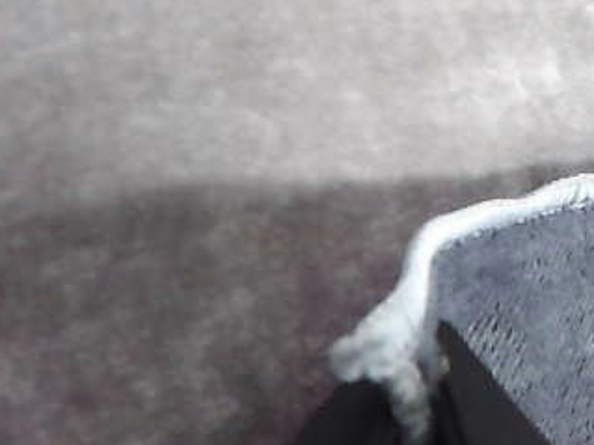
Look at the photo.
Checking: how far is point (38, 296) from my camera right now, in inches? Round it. About 5 in from the camera.
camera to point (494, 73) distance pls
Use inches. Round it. Somewhere near 7 in.
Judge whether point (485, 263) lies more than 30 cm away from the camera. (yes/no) No.
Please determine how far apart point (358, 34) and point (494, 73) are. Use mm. About 34 mm apart.
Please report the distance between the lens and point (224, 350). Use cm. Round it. Roughly 13 cm.
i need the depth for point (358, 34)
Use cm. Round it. The depth is 15 cm.
